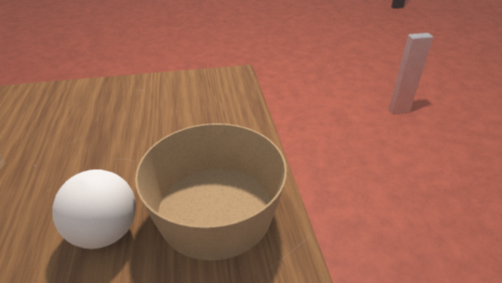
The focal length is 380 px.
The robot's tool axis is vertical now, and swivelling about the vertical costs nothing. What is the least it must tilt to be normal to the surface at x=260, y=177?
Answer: 78 degrees
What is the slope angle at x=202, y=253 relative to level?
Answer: 78 degrees
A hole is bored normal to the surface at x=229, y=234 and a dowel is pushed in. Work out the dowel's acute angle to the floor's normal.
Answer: 80 degrees
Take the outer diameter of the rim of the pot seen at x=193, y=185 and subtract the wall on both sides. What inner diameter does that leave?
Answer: 12.8 centimetres
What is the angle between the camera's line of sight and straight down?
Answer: 51 degrees
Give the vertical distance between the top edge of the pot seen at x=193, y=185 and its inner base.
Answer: 5.2 centimetres
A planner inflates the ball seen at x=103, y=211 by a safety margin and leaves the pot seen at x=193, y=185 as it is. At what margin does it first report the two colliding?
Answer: 0.8 centimetres
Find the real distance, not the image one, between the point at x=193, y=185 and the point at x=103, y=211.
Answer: 10.6 centimetres
